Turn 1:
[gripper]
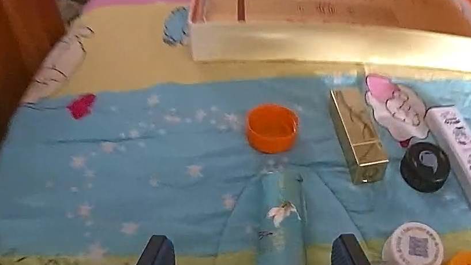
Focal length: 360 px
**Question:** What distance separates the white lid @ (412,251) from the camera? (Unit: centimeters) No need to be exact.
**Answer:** 15

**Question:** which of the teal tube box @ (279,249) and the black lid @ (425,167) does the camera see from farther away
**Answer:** black lid

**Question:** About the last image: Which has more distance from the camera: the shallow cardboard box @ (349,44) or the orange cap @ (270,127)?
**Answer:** shallow cardboard box

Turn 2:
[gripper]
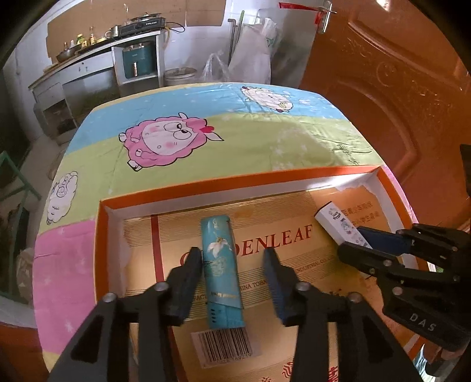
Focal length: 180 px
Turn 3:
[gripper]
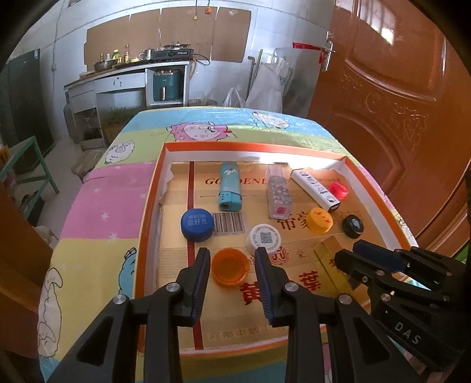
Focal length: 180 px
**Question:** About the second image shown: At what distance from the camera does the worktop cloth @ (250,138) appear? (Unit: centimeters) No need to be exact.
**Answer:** 21

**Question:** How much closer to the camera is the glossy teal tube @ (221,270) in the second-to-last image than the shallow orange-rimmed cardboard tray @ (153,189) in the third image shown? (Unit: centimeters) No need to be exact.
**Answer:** 5

